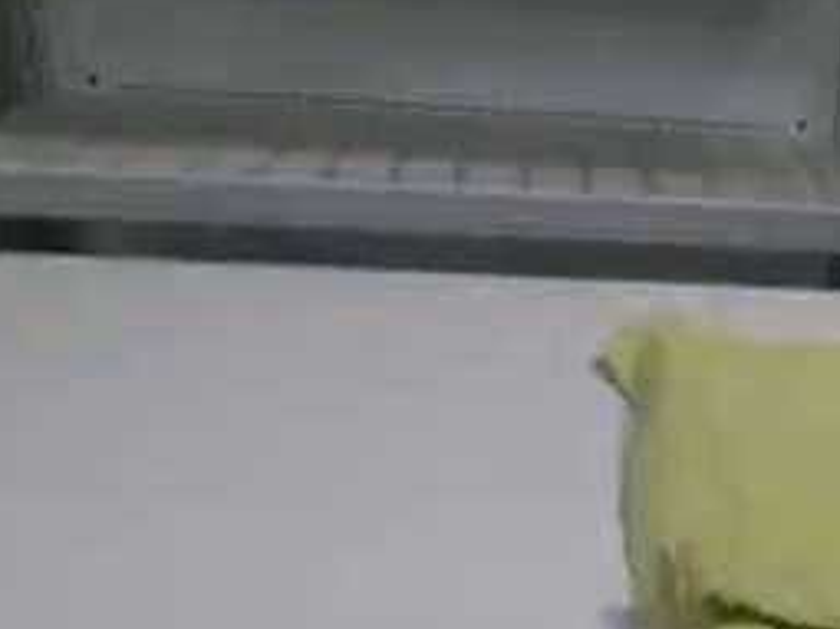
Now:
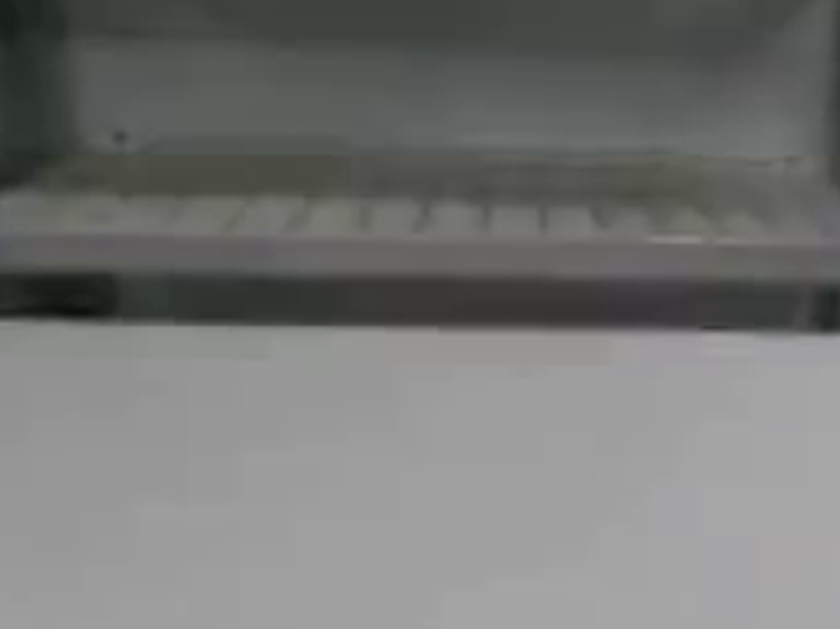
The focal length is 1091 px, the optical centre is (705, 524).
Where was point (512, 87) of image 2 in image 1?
[507, 40]
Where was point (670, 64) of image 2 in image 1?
[675, 19]
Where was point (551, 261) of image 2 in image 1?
[531, 220]
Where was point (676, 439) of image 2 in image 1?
[597, 399]
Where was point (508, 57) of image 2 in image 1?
[504, 8]
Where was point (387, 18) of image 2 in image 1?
out of view
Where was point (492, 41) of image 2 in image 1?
out of view
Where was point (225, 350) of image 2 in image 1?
[103, 286]
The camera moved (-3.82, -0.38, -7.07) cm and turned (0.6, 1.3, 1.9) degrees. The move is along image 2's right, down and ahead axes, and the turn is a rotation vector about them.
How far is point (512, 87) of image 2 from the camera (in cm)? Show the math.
In image 1: (507, 40)
Lens distortion: small
Corrected for the turn = (507, 40) rotated by (-0.6, -1.3, -1.9) degrees = (467, 59)
Disparity in x = 467 - 512 = -45 px
Pixels from centre = 467 - 705 = -238 px
Depth = (focal length * move right - pixels from centre * move ahead) / disparity = (1091 * (-3.82) - (-238) * (-7.07)) / (-45) = (-4167.62 - 1682.66) / (-45) = -5850.28 / (-45) = 130.0 cm
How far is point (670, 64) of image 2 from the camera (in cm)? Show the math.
In image 1: (675, 19)
Lens distortion: small
Corrected for the turn = (675, 19) rotated by (-0.6, -1.3, -1.9) degrees = (634, 34)
Disparity in x = 634 - 670 = -36 px
Pixels from centre = 634 - 705 = -71 px
Depth = (focal length * move right - pixels from centre * move ahead) / disparity = (1091 * (-3.82) - (-71) * (-7.07)) / (-36) = (-4167.62 - 501.97) / (-36) = -4669.59 / (-36) = 129.7 cm
